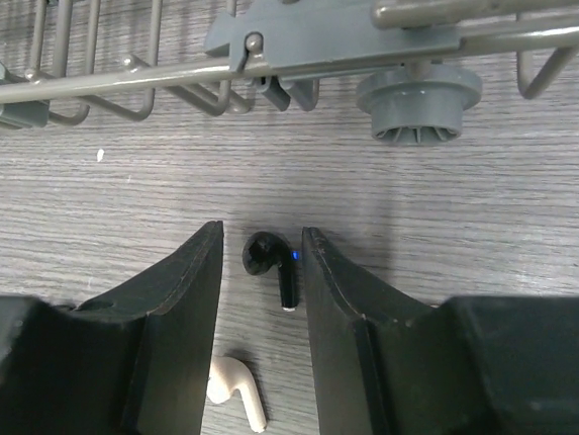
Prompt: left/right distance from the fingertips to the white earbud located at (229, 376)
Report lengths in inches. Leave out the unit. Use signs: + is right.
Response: -0.5

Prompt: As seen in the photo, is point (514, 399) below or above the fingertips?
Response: below

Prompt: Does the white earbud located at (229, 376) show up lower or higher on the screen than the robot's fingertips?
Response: lower

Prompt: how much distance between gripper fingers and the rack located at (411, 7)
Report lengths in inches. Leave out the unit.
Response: 4.2

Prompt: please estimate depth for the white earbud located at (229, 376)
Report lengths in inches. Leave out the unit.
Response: 5.9

